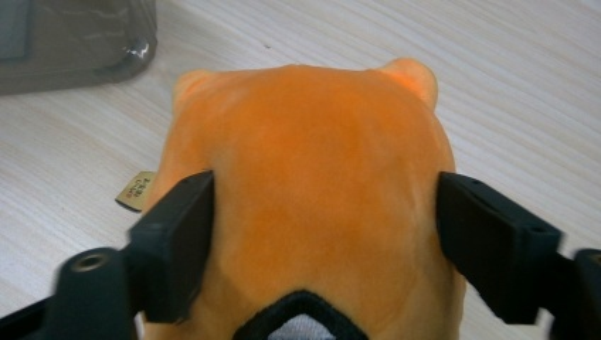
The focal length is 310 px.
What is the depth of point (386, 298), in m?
0.083
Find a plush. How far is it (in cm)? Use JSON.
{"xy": [318, 139], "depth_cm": 9.2}
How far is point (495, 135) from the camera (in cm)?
20.8
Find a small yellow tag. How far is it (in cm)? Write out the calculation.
Pixel: (132, 196)
Opposite edges: (126, 208), (144, 172)
Apparent size = √((144 - 126)² + (208 - 172)²) = 40 px
True size ≈ 2.2 cm
Distance = focal length × true size / apparent size = 310 × 2.2 / 40 = 17.1 cm
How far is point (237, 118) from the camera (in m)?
0.097
